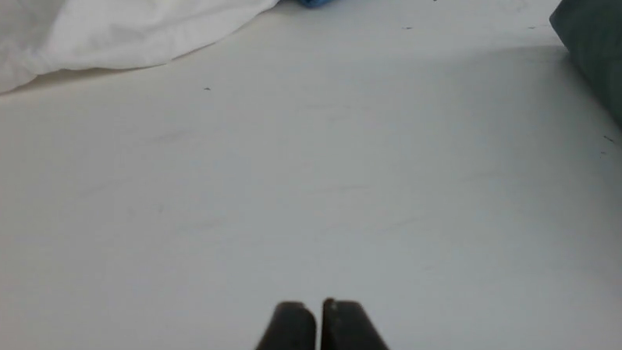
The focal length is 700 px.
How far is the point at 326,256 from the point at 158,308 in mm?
74

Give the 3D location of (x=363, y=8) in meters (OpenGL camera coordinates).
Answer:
(0.036, 0.114, -0.482)

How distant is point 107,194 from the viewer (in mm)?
336

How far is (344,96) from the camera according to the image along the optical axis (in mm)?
400

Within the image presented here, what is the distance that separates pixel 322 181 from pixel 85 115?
141 mm

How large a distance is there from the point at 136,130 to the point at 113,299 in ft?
0.381

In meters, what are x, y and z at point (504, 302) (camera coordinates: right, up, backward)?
(0.078, -0.052, -0.286)

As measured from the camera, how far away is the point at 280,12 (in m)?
0.478

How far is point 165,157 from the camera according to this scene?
0.358m

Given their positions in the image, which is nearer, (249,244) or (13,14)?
(249,244)

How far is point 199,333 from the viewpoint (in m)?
0.273

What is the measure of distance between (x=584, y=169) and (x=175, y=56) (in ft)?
0.796

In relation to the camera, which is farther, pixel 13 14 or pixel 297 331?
pixel 13 14

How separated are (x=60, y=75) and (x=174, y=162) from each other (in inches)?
4.50

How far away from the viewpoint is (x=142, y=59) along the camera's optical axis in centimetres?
41.9

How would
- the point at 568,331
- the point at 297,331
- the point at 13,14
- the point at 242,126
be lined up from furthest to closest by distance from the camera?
the point at 13,14, the point at 242,126, the point at 568,331, the point at 297,331

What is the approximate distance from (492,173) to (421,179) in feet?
0.119

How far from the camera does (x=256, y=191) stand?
338 millimetres

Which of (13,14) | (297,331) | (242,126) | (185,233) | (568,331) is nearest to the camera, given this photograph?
(297,331)

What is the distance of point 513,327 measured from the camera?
27.6 cm

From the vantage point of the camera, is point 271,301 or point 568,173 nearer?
point 271,301

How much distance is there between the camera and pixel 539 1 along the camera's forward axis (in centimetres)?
48.9

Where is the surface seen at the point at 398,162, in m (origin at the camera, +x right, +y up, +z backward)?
(0.044, 0.006, -0.353)
